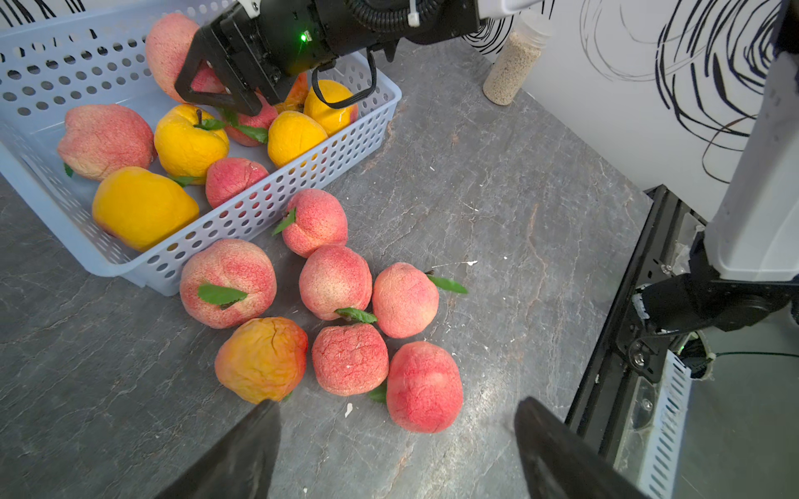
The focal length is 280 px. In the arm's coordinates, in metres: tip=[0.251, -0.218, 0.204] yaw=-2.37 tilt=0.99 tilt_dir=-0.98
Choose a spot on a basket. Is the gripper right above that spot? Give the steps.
Basket: at (241, 211)
Going straight down, the gripper lands at: (342, 411)
Offset right in the image ≈ -0.112 m
Offset up in the image ≈ 0.155 m
Image right, in the arm's axes = (cos(yaw), sin(yaw)) = (cos(-2.37), sin(-2.37)) = (-0.717, -0.697)
Image up, in the arm's axes = (-sin(yaw), cos(yaw)) = (0.697, -0.717)
Move = offset right · image right + offset up · image up = -0.112 · (-0.717, -0.697) + 0.155 · (0.697, -0.717) = (0.188, -0.033) m
Target = tip + move = (0.251, -0.218) + (0.188, -0.033) = (0.439, -0.251) m
Length of the move = √(0.188² + (-0.033)²) = 0.191 m
Lined up (within 0.02 m)? 0.191 ≥ 0.02, so no
